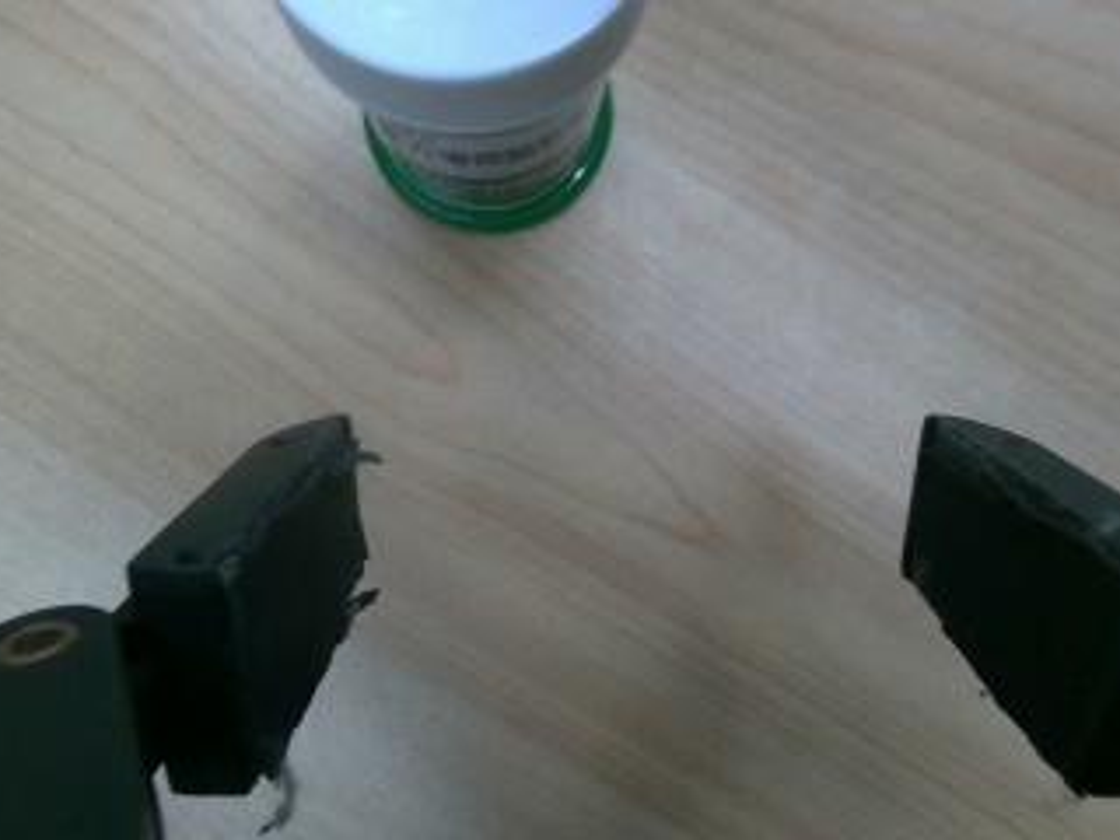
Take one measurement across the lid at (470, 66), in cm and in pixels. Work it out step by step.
Physical size ≈ 2.9 cm
Edge pixels: (316, 66), (614, 66)
Size in the image = 614 - 316 = 298 px
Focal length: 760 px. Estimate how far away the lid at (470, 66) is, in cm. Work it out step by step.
Distance from the camera = focal length · physical size / size in the image = 760 · 2.9 / 298 = 7.4 cm
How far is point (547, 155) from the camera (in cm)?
9.5
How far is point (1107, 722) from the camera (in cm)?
6.4
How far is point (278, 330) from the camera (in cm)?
11.9
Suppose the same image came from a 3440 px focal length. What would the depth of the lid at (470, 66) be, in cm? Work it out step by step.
Distance from the camera = focal length · physical size / size in the image = 3440 · 2.9 / 298 = 33.5 cm
